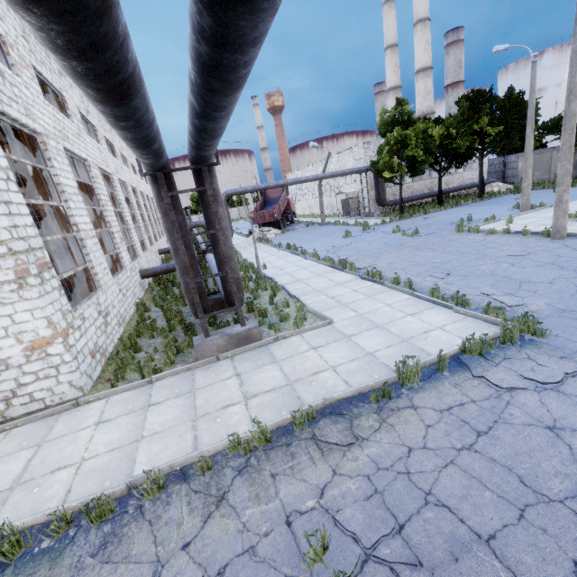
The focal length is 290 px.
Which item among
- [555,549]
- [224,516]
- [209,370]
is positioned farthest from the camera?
[209,370]

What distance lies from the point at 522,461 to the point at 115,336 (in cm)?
1134

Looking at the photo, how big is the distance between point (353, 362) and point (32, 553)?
227 inches

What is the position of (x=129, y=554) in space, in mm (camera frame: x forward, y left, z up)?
(3525, 1944, -3244)

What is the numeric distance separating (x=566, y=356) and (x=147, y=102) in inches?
308

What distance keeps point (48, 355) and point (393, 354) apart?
8012mm

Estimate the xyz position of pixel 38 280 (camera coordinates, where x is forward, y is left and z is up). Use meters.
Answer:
(6.49, 5.63, 0.17)

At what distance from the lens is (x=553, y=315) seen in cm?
679

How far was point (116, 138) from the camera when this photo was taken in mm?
22531

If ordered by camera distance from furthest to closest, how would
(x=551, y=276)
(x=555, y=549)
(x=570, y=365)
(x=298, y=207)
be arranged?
(x=298, y=207) → (x=551, y=276) → (x=570, y=365) → (x=555, y=549)

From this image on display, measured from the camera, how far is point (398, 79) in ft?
164

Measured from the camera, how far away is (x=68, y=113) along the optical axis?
12391mm

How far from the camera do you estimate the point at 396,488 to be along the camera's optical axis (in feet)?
12.1

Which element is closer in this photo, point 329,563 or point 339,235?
point 329,563

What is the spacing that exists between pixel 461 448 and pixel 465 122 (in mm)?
31208

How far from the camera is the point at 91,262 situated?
397 inches

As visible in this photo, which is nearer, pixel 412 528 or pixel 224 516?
pixel 412 528

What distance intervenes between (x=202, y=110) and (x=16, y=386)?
7.63m

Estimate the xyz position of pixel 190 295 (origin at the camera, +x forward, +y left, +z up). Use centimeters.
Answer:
(769, 261, -18)

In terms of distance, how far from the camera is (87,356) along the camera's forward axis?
7.82 m

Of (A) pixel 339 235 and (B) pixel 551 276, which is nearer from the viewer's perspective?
(B) pixel 551 276

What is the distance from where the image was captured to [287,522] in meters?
3.54

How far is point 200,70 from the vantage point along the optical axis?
2.59m
